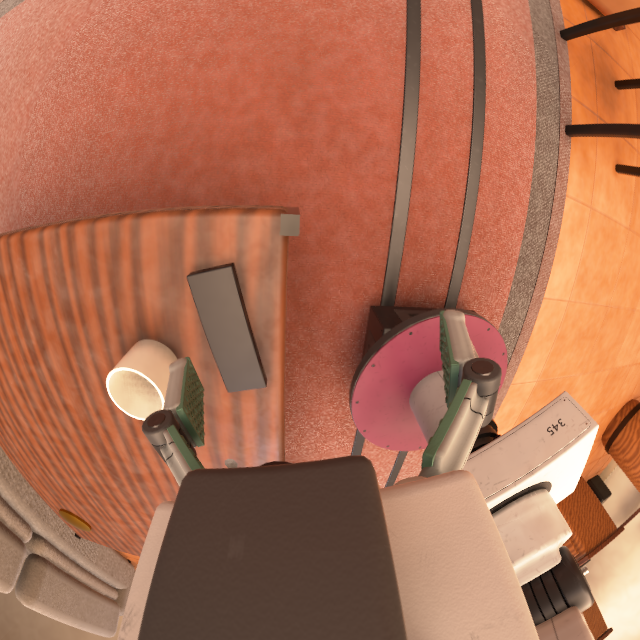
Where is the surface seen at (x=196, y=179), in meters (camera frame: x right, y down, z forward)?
(-0.320, -0.364, 0.658)

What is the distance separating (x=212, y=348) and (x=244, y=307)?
0.07m

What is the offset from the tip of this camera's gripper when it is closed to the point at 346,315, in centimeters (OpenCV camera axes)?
(8.1, -3.1, 70.5)

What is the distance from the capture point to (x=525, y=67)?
1.743 ft

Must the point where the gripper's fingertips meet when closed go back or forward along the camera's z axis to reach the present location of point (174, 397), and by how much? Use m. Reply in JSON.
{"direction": "back", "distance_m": 0.038}

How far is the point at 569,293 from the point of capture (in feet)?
3.10

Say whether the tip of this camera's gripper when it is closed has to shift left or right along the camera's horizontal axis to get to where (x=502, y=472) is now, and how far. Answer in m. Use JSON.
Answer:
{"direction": "right", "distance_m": 0.282}

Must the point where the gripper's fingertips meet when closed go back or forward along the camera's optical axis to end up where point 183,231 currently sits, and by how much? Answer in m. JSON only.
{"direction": "forward", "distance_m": 0.164}

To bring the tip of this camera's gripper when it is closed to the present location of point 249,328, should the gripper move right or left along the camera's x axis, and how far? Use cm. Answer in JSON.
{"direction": "left", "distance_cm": 8.7}

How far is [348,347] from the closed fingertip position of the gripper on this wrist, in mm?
762

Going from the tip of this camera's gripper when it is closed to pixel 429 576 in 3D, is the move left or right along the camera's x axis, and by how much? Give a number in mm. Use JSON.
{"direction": "right", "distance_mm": 21}

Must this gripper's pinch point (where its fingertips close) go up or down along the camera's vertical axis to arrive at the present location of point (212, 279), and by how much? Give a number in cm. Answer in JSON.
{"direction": "up", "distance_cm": 6.7}

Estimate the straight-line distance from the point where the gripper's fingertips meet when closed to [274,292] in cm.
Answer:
22.2

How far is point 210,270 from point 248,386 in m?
0.17

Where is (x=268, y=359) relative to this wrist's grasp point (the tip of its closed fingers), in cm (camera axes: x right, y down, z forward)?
(-7.0, 3.7, 25.0)

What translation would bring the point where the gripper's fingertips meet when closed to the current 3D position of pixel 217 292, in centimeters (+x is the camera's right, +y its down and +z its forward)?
(-12.1, -5.2, 18.3)

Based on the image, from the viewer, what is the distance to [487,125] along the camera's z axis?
2.080 ft

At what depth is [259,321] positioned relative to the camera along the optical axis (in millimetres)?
381

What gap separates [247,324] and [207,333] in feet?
0.18

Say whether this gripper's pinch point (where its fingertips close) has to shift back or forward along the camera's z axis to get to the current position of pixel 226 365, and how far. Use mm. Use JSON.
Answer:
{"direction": "forward", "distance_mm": 228}
